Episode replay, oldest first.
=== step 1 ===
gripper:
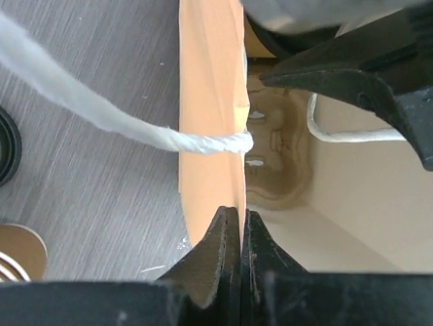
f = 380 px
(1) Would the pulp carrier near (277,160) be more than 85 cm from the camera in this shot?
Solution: No.
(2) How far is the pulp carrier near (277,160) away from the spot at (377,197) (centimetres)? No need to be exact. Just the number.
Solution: 12
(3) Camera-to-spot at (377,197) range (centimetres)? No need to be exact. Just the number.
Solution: 24
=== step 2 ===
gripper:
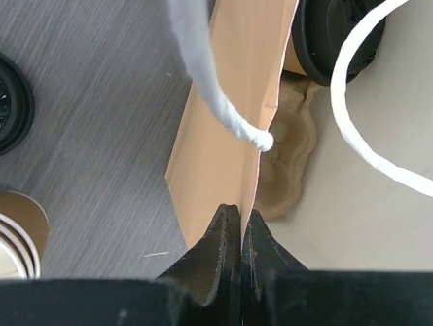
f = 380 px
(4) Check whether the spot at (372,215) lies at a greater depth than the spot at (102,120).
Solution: No.
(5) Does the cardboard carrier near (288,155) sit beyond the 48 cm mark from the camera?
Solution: No.
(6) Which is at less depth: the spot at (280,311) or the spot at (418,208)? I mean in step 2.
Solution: spot at (280,311)
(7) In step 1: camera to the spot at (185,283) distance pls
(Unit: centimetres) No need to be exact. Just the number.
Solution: 8
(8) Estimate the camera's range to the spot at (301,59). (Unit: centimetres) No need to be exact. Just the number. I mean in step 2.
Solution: 25
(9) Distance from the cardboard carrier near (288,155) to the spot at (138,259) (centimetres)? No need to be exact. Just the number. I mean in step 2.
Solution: 17
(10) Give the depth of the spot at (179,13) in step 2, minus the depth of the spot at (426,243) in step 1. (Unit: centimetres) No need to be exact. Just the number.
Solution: 14
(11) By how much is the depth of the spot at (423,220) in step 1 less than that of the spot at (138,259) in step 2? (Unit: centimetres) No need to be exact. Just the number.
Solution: 16
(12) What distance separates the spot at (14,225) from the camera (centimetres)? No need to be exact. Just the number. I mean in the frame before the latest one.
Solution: 35
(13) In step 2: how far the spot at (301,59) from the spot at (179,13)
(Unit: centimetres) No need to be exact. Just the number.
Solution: 14
